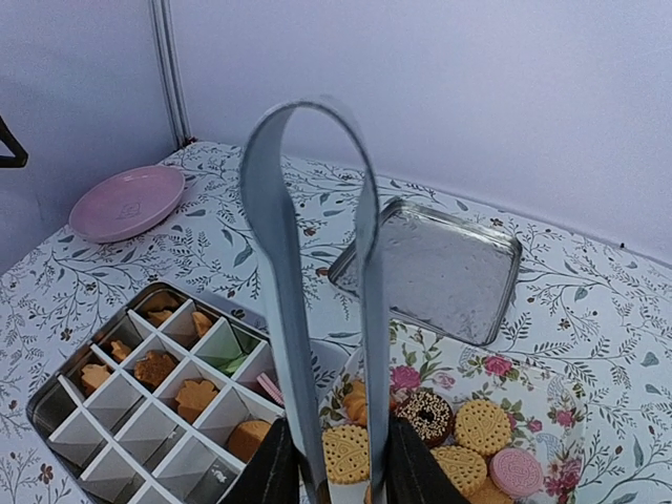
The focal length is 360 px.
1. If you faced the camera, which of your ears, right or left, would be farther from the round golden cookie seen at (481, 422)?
right
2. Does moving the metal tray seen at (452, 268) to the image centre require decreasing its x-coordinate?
yes
